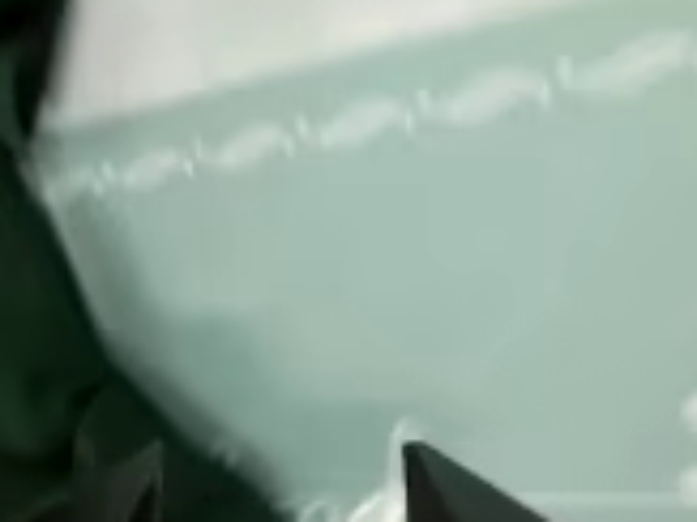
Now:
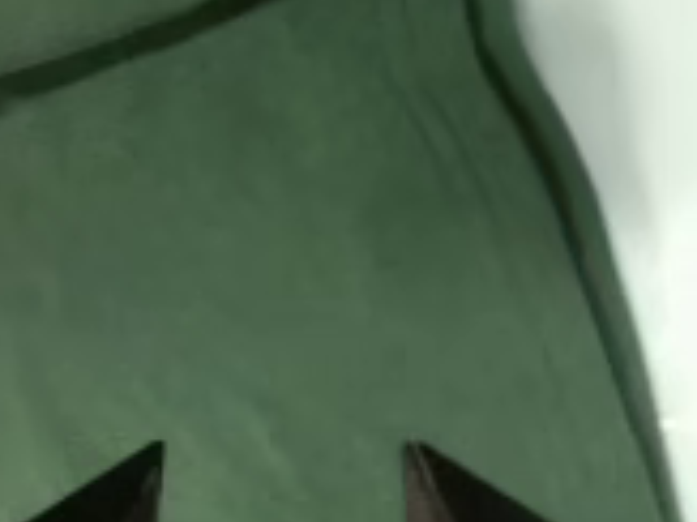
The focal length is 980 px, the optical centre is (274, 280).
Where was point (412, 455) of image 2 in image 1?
on the gripper
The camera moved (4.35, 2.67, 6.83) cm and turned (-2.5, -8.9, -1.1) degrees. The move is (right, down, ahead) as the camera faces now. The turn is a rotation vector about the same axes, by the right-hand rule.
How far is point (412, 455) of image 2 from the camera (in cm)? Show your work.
Match in image 1: it moves with the camera, so can't triangulate
Depth by eye: about 18.7 cm
